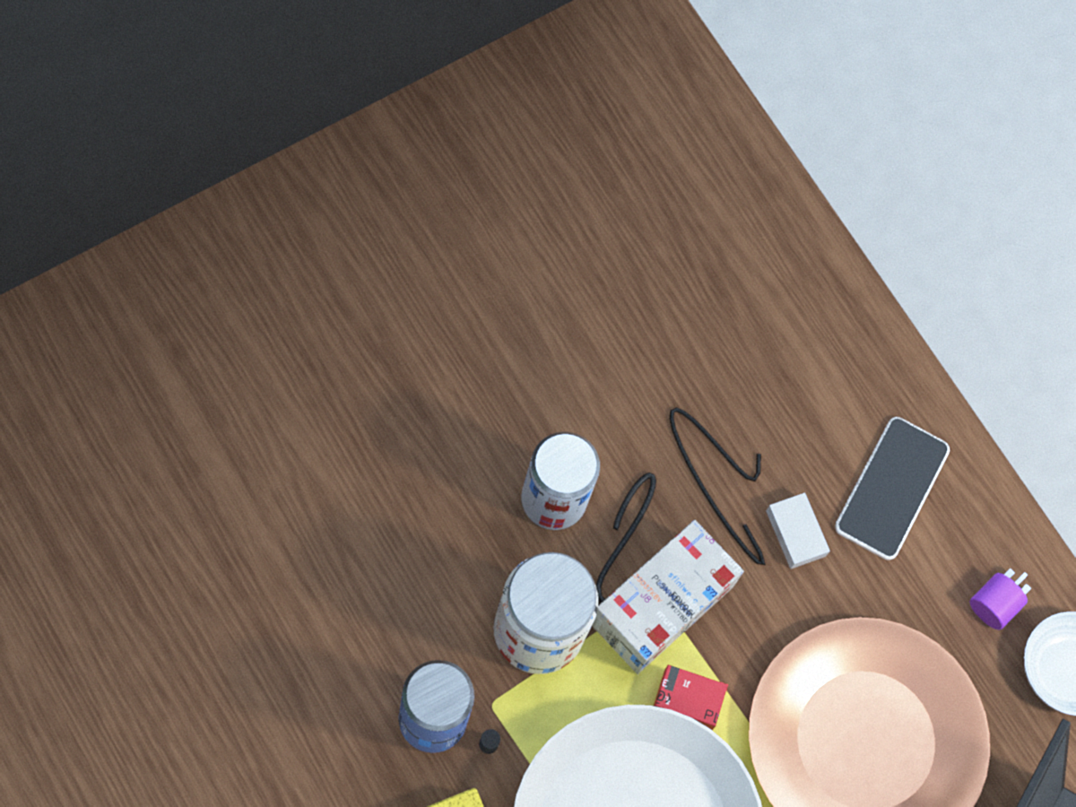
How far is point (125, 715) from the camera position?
2.17 m

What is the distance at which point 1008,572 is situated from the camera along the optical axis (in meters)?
2.28

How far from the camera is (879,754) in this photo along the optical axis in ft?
7.26

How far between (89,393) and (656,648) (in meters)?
0.62

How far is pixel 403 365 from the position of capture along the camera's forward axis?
7.559 ft

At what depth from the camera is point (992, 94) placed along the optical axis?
3150mm

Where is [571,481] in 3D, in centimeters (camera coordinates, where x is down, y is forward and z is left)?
(7.4, 215.2, -3.2)

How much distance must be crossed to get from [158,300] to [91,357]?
89mm

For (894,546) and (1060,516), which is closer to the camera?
(894,546)

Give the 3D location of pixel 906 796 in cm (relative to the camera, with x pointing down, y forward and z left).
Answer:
(38.2, 220.2, -35.8)

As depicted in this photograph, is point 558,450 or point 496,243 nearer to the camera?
point 558,450

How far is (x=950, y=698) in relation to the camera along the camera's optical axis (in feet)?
7.31

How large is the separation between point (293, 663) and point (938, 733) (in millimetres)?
634

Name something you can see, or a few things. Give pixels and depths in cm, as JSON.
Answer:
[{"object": "box", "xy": [691, 695], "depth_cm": 219.4}]

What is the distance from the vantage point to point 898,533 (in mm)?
2284

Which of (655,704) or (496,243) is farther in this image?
(496,243)

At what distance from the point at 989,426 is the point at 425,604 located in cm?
105.5

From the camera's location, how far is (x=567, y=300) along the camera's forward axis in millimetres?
2342
